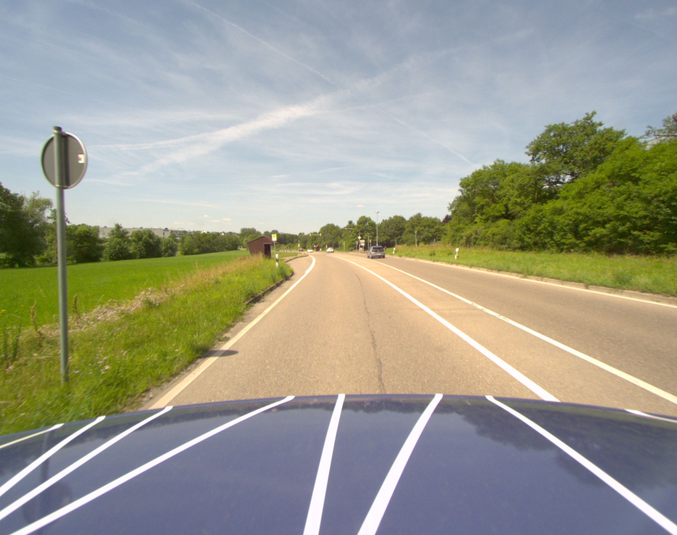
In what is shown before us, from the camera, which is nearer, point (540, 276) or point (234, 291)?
point (234, 291)

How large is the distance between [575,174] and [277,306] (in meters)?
30.6

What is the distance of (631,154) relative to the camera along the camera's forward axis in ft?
48.8

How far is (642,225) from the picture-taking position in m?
13.0

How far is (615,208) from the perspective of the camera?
15394 millimetres

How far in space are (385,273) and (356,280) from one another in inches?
130

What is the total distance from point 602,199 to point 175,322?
834 inches

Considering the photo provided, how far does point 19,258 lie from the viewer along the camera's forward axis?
219ft

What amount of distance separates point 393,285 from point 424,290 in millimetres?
1666

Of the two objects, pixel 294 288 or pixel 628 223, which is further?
pixel 628 223

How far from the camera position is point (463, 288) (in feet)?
33.5

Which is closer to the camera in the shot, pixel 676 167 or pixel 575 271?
pixel 575 271

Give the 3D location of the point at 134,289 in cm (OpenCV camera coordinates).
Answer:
(-1183, 125, 1695)

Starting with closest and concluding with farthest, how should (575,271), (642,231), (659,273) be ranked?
(659,273) → (575,271) → (642,231)

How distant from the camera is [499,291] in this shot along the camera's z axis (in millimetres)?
9397

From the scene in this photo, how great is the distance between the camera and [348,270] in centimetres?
2002

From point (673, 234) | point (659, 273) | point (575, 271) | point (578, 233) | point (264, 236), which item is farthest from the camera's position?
point (264, 236)

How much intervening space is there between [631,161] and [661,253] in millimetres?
5076

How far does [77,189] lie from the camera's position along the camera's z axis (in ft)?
10.0

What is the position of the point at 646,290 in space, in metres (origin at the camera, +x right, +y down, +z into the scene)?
(7.41, 0.55, 6.87)

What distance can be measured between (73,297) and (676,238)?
89.4ft

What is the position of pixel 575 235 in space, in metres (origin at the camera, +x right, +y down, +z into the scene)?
(14.88, -2.05, 17.82)

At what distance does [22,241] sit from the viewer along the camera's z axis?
65.9 meters
